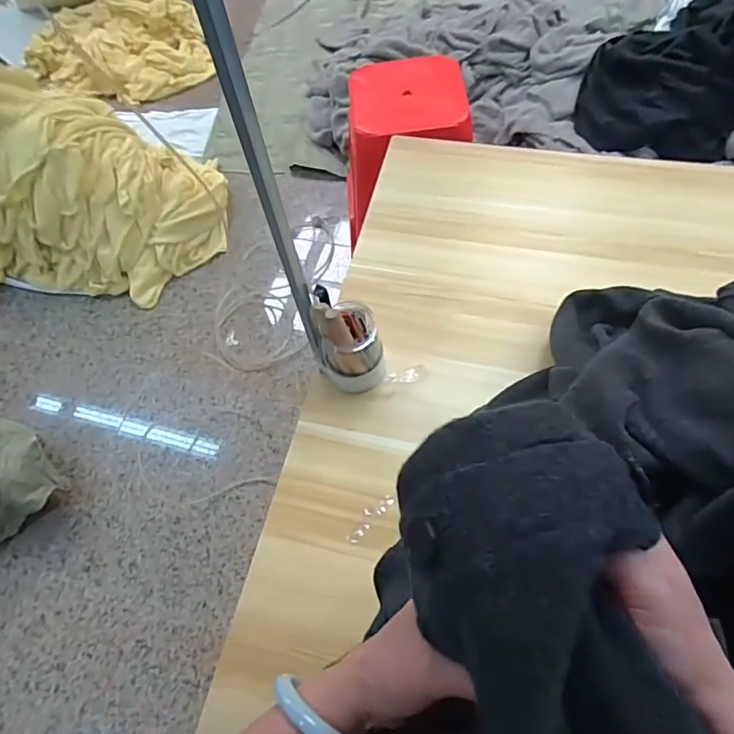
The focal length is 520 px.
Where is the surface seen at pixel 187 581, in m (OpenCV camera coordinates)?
(-0.454, 0.542, 1.300)

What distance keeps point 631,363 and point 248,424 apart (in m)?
1.150

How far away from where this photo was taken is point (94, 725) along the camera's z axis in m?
1.169

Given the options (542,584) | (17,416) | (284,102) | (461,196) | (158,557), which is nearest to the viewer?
(542,584)

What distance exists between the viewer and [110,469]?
145.2 cm

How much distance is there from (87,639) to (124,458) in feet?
1.503

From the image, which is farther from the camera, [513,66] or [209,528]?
[513,66]

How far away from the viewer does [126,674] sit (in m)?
1.219

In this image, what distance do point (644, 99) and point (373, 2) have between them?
4.428ft

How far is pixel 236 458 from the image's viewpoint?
1.443 m

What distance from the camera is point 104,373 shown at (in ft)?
5.349

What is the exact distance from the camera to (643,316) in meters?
0.579

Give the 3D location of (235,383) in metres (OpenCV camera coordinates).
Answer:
(-0.395, 0.049, 1.550)

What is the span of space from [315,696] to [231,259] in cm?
159.0

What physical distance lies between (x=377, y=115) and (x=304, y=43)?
1301mm

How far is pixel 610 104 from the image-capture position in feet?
5.307

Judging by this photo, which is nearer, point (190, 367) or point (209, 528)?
point (209, 528)

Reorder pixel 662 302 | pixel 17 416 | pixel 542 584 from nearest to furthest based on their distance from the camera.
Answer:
pixel 542 584, pixel 662 302, pixel 17 416

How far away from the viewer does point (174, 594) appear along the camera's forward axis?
4.232ft

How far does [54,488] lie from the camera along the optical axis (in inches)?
52.24

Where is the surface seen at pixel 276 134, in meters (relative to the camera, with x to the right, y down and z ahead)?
(-0.373, -0.961, 2.127)

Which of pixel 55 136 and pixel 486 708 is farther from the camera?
pixel 55 136

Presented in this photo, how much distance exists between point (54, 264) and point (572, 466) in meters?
1.940
